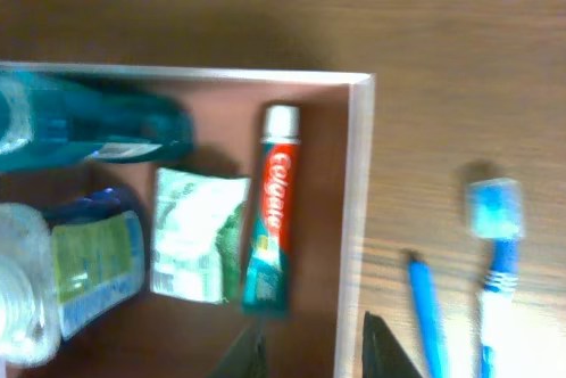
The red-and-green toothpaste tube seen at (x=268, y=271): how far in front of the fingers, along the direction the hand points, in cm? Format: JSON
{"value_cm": 14}

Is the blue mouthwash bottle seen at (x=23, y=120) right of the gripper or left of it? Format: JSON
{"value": "left"}

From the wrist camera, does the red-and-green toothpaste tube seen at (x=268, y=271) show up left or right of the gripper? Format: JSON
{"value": "left"}

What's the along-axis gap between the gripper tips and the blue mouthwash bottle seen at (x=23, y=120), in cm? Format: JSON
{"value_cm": 6}

